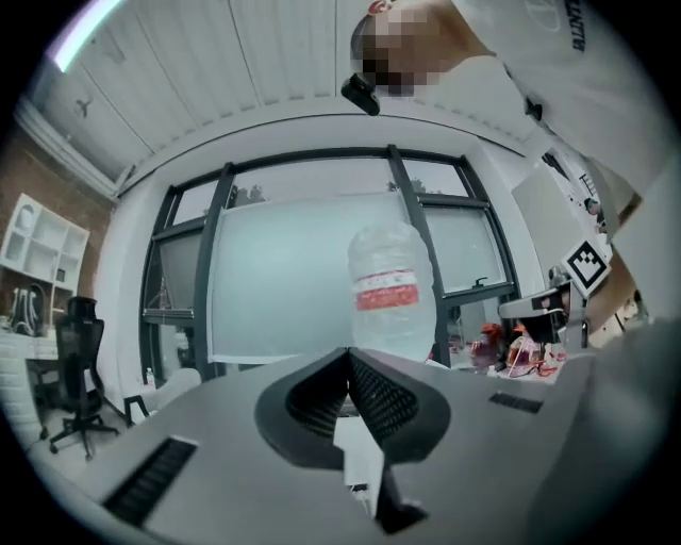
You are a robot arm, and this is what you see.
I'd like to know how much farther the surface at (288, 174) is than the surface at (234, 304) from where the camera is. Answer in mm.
~283 mm

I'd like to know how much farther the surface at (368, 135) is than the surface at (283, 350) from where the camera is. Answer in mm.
~300 mm

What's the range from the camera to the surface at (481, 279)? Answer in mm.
~1074 mm

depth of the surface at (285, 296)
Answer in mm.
~1037 mm

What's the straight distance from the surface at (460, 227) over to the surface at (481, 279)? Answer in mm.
~475 mm

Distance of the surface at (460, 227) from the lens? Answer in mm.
~1185 mm

